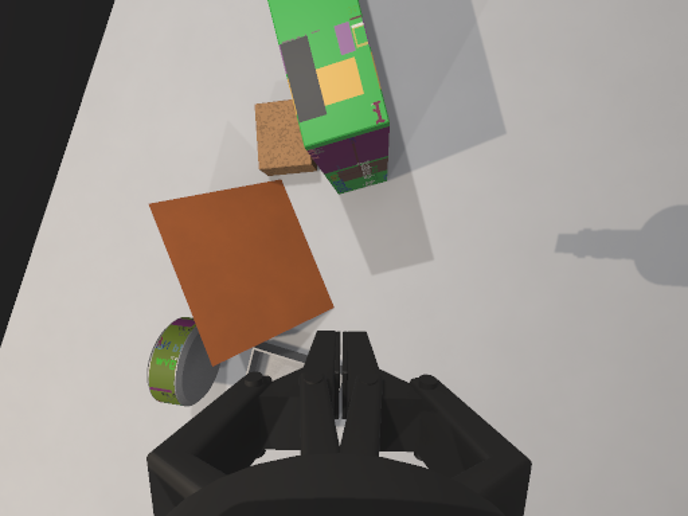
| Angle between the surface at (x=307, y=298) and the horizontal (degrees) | 41 |
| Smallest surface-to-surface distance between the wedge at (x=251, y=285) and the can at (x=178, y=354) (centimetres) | 1.7 |
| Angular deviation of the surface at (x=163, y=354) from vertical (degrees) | 66 |
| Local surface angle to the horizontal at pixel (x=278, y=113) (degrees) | 0 |
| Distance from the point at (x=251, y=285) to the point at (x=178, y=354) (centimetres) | 8.9 |
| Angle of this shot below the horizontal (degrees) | 83 |
